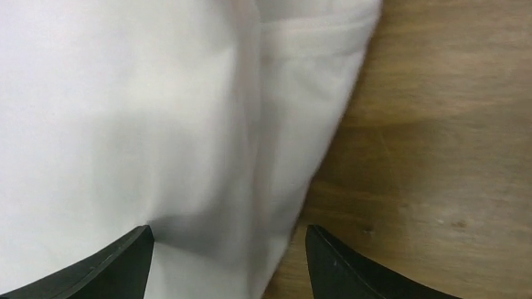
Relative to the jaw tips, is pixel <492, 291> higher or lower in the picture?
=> Pixel <492, 291> is lower in the picture.
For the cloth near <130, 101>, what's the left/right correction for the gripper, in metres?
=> Something like 0.035 m left.
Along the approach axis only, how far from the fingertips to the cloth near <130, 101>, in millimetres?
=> 27 mm more.
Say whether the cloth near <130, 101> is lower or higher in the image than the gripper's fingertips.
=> In the image, the cloth near <130, 101> appears higher than the gripper's fingertips.
